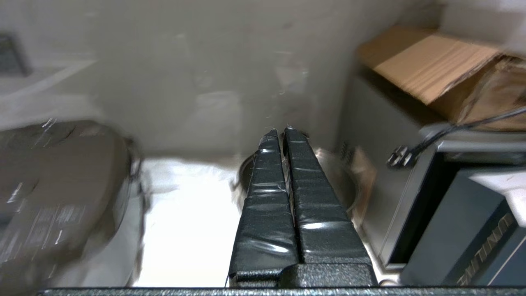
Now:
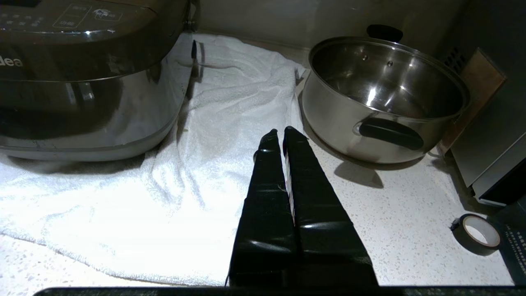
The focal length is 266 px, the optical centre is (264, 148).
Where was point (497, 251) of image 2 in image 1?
out of view
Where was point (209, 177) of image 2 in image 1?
out of view
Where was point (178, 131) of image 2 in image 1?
[137, 270]
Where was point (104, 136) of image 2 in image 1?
out of view
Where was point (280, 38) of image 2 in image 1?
[214, 147]
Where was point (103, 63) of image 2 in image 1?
[70, 261]
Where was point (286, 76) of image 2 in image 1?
[224, 188]
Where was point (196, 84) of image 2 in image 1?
[148, 216]
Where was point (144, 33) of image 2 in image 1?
[101, 223]
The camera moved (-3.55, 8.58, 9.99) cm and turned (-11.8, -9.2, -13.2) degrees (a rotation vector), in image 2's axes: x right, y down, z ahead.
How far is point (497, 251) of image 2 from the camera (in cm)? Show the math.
In image 1: out of view, so can't triangulate
Estimated depth ~ 29.4 cm
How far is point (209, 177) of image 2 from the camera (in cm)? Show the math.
In image 1: out of view, so can't triangulate
Estimated depth ~ 32.4 cm
